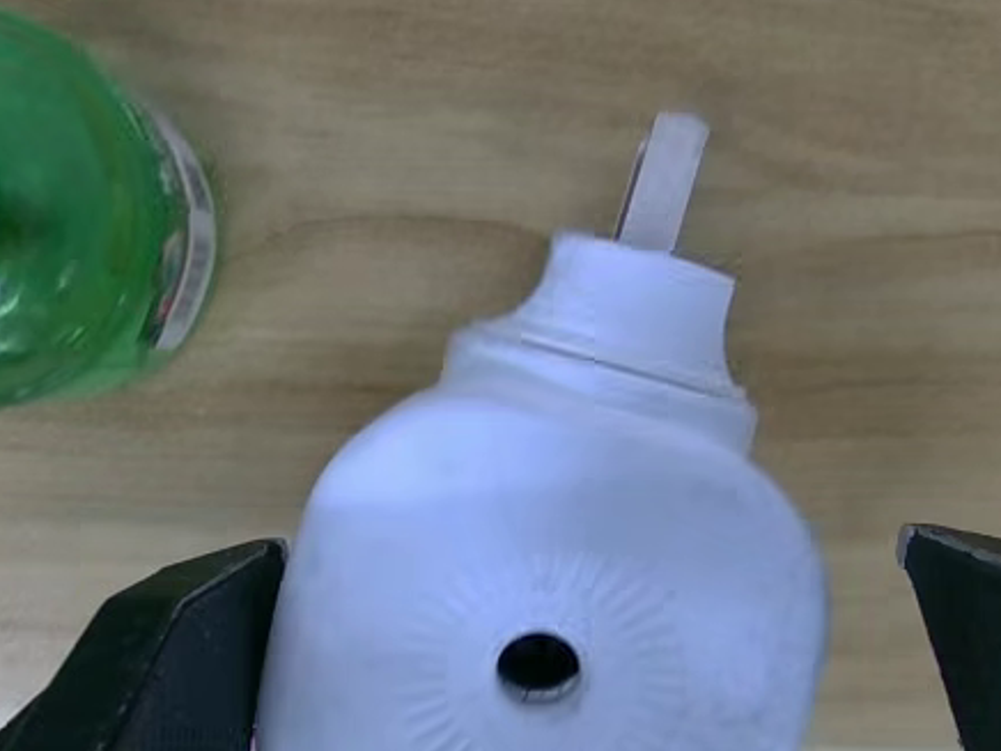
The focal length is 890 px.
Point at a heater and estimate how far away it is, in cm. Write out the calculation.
Pixel: (547, 713)
Edge pixels: (336, 455), (825, 582)
Span in pixels = sqrt((825 - 336)^2 + (582 - 455)^2) = 505 px
Physical span ≈ 5.0 cm
Depth = focal length * physical span / span in pixels = 890 * 5.0 / 505 = 8.8 cm
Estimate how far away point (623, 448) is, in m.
0.085
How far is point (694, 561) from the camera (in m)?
0.085
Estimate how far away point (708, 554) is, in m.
0.085
